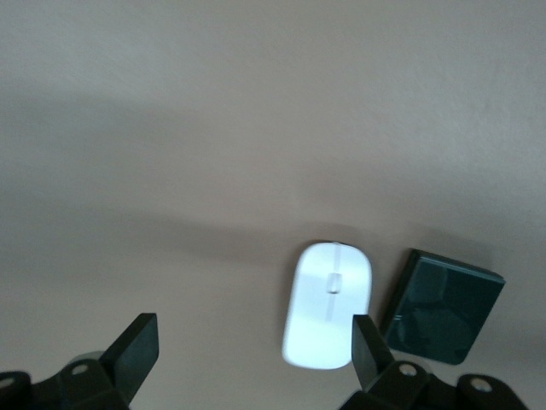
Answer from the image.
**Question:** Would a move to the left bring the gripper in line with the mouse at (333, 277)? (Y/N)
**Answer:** N.

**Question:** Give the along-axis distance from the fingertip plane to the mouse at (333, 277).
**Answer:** Roughly 0.08 m.

